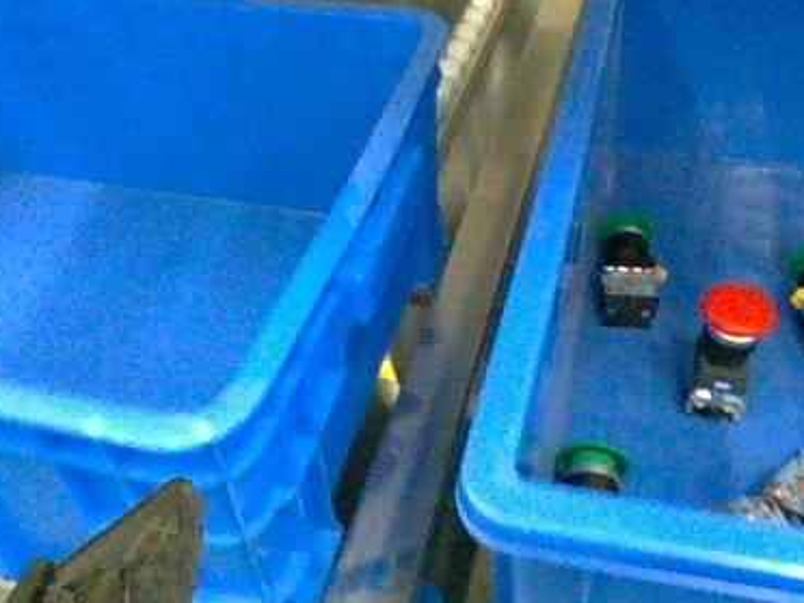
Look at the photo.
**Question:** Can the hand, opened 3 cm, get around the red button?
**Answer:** no

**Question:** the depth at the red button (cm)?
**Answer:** approx. 48.4 cm

